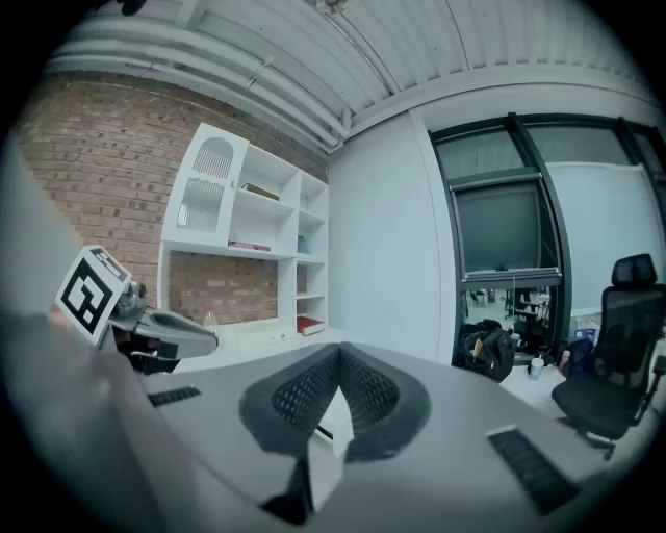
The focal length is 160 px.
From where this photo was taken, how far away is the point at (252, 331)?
790 millimeters.
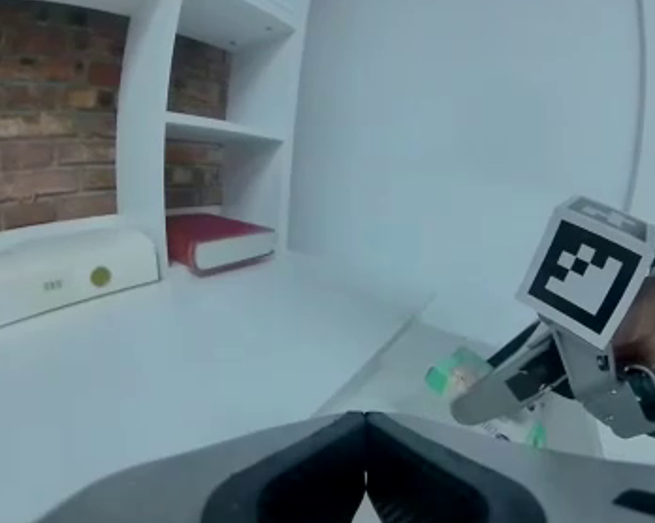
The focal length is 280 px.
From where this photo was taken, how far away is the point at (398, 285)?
503 millimeters.
